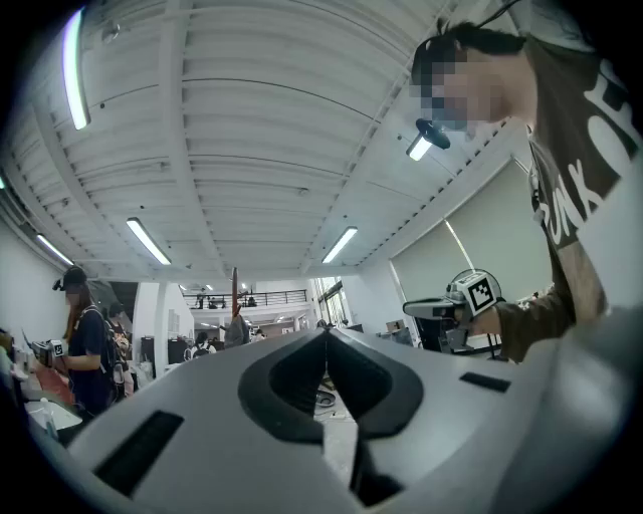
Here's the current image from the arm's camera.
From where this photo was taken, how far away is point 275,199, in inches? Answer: About 75.4 in.
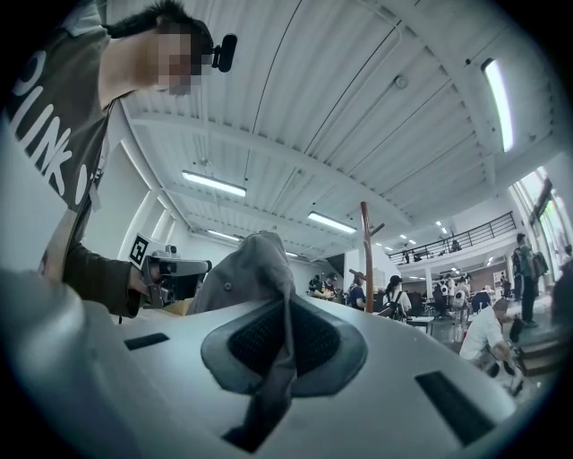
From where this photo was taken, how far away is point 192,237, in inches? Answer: About 183.4 in.
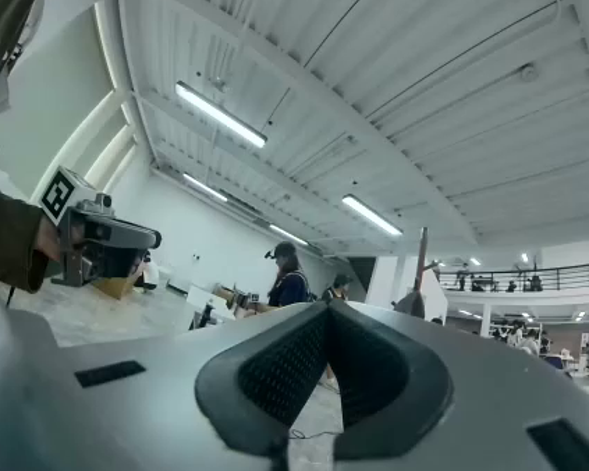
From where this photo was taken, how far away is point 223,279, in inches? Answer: About 229.4 in.
